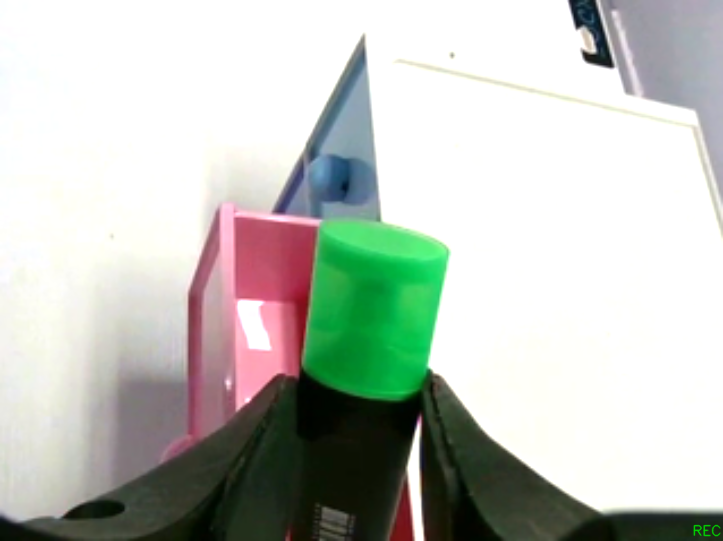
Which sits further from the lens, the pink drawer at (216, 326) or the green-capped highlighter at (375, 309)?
the pink drawer
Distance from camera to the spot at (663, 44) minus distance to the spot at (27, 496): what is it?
~29.2 cm
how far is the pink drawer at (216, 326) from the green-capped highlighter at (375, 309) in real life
~9.3 cm
